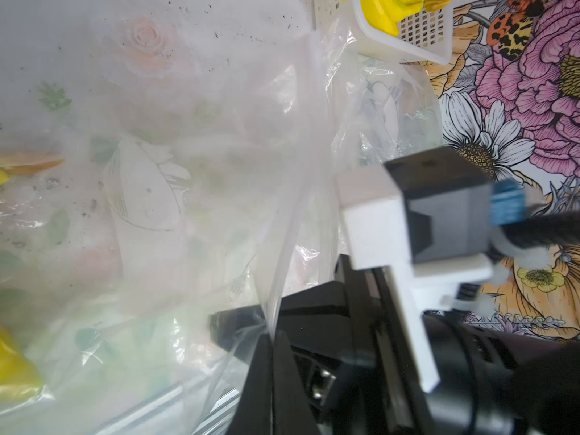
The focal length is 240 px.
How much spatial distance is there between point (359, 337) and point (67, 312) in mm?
272

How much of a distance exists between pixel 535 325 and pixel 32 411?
85.4 centimetres

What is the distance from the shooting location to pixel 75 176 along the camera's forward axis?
0.220 m

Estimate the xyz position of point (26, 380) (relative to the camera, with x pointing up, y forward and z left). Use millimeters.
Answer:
(-135, 203, 232)

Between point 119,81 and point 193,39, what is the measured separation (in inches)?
3.99

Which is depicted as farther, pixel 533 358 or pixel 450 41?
pixel 450 41

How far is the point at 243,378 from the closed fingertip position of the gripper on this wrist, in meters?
0.326

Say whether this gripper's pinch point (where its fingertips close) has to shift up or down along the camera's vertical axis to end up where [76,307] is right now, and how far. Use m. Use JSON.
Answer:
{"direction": "down", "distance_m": 0.036}

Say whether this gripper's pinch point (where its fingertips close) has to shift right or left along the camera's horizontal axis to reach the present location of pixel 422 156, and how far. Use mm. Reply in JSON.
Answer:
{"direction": "right", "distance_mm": 61}

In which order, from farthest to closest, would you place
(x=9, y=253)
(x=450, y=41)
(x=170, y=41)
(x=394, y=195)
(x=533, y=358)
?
(x=450, y=41), (x=170, y=41), (x=9, y=253), (x=533, y=358), (x=394, y=195)

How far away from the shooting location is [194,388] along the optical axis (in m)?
0.316

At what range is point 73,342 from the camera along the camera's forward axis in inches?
9.02

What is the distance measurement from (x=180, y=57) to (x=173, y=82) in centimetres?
3.1

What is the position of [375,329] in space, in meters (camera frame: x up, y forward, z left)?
(-0.051, 0.123, -0.041)

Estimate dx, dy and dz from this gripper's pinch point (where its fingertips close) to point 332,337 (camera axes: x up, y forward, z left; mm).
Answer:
(-7, 27, -27)

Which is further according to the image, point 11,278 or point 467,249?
point 11,278

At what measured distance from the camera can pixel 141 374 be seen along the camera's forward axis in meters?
0.273

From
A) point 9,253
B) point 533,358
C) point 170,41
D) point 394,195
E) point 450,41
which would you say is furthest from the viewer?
point 450,41

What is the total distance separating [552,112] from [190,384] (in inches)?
30.35

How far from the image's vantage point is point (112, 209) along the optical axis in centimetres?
24.2

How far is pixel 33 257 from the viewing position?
206 mm

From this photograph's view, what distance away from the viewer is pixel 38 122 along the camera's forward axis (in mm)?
200

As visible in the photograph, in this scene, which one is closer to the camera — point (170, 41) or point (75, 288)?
point (75, 288)

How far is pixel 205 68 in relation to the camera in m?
0.295

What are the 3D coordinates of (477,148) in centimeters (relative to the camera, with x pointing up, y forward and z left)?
(15.3, 59.6, -43.5)

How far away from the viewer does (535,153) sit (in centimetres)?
53.0

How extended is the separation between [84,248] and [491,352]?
1.061 ft
